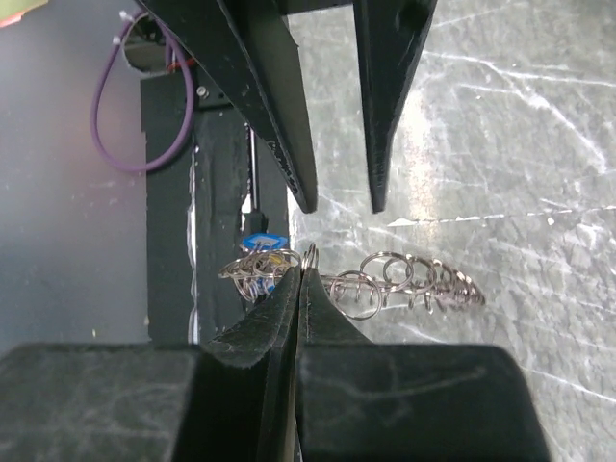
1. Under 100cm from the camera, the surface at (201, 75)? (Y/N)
Y
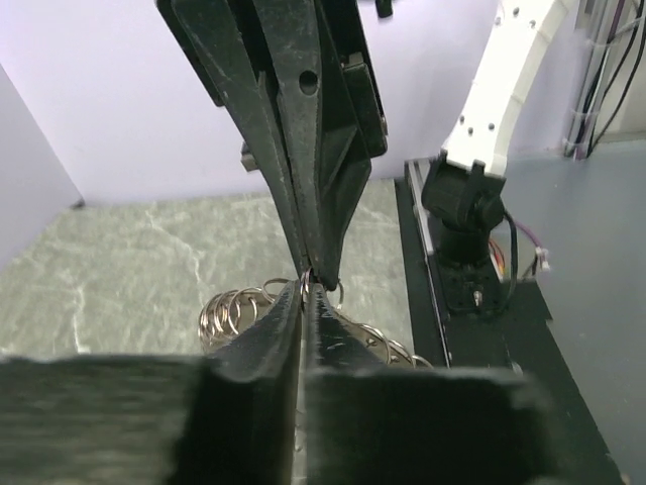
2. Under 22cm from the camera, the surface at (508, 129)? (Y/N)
N
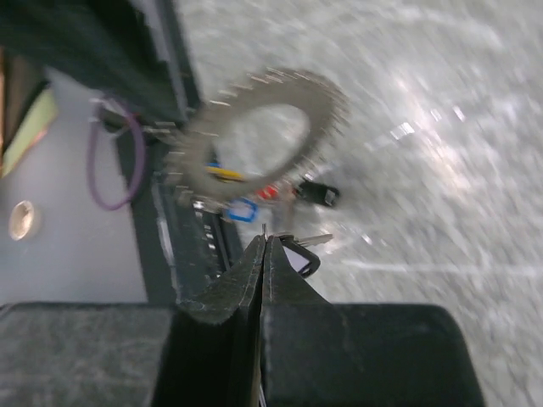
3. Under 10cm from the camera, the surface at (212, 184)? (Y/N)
N
